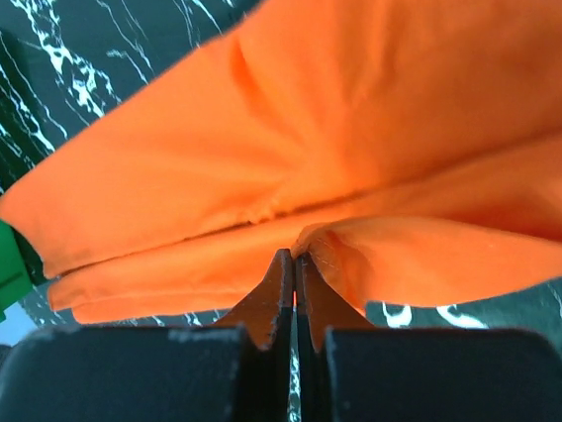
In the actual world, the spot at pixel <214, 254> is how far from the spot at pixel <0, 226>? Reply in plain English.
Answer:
The distance from the spot at pixel <214, 254> to the spot at pixel <0, 226> is 14.0 inches.
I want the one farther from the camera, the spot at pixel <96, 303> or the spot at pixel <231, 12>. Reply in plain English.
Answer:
In terms of distance to the camera, between the spot at pixel <96, 303> and the spot at pixel <231, 12> the larger belongs to the spot at pixel <96, 303>.
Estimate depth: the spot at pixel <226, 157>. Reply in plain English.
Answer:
The picture puts the spot at pixel <226, 157> at a depth of 10.1 inches.
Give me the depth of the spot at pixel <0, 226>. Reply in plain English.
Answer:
The estimated depth of the spot at pixel <0, 226> from the camera is 19.7 inches.
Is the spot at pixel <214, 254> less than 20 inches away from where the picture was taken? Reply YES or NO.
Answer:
YES
